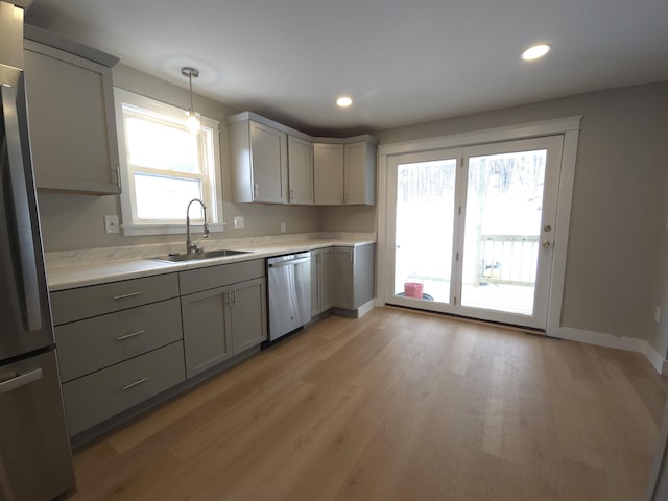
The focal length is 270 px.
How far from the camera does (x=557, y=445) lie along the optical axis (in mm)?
1464

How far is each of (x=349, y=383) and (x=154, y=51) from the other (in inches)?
108

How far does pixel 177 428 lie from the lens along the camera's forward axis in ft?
5.22

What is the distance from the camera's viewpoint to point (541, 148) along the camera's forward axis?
271 centimetres

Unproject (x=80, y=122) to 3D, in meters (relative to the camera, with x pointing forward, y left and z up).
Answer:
(1.58, 1.48, 0.75)

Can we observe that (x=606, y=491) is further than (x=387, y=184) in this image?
No

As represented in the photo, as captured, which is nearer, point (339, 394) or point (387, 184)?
point (339, 394)

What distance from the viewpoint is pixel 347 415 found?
1691mm

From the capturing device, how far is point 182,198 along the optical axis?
2486 millimetres

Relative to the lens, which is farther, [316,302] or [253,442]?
[316,302]

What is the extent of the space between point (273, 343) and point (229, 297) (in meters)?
0.81

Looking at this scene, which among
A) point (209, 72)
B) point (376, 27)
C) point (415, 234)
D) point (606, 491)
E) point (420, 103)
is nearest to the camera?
point (606, 491)

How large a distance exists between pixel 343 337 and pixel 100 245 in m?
2.19

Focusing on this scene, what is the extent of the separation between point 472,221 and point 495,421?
7.05 feet

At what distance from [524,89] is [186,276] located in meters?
3.21

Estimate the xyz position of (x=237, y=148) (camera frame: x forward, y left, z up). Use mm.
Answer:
(2727, 979, 1032)

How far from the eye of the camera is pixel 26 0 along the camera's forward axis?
1.05 m

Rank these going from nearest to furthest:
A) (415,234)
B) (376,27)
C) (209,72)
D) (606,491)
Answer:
(606,491) < (376,27) < (209,72) < (415,234)

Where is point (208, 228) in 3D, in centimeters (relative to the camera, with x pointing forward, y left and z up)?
(257, 120, 21)

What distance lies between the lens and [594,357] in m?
2.37

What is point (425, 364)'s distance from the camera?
2271 mm

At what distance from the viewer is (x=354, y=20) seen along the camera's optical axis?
1.57 m

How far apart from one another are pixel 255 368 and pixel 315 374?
0.51 metres
